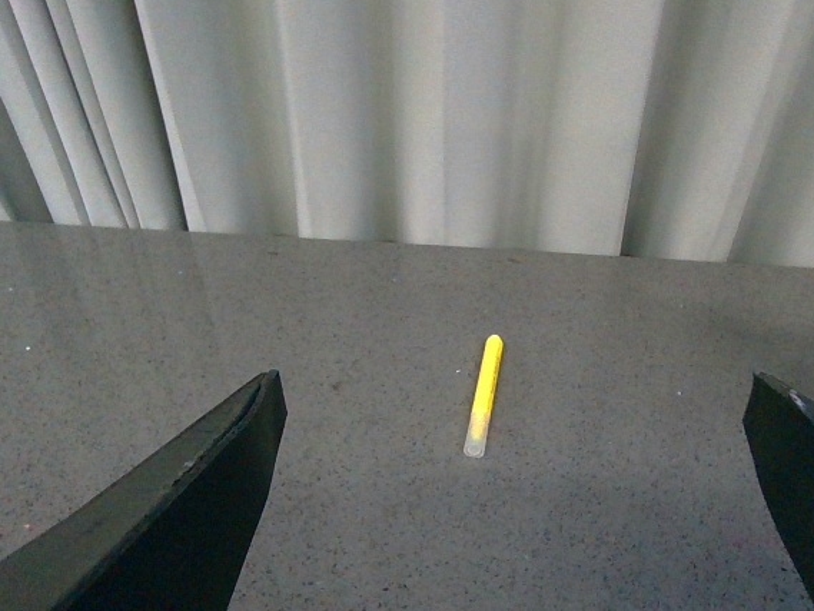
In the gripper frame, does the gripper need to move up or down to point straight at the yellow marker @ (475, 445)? Down.
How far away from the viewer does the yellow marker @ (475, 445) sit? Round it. 17 inches.
